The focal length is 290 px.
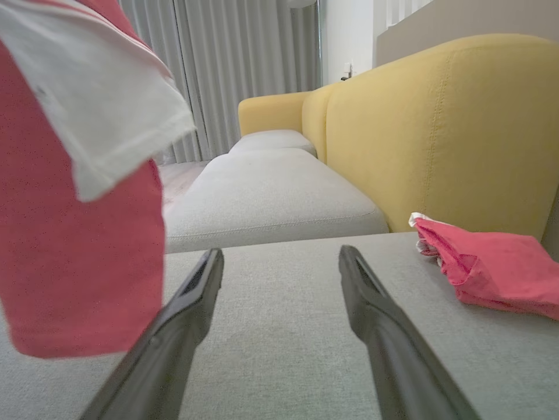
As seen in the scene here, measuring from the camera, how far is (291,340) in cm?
24.6

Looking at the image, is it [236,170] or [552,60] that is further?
[236,170]

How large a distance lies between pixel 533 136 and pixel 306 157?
83.5cm

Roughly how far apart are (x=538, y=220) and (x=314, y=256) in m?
0.531

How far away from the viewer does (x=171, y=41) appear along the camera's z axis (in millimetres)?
3288

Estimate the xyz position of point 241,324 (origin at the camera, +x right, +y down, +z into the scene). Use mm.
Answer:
(-36, 111, 270)

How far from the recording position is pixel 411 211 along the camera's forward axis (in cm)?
62.7

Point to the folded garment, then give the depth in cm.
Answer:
[505, 275], 27.2 cm

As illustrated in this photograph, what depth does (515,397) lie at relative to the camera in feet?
0.611

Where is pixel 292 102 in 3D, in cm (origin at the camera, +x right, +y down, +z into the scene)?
(11.4, -97.6, 270.5)

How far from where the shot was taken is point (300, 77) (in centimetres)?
344.6

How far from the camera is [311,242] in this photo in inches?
18.32

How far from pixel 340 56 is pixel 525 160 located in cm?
220.9

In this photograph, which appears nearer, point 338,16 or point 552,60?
point 552,60

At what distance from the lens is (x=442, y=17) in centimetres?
98.1

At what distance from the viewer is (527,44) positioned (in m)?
0.515

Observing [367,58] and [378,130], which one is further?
[367,58]

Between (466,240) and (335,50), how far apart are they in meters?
2.688
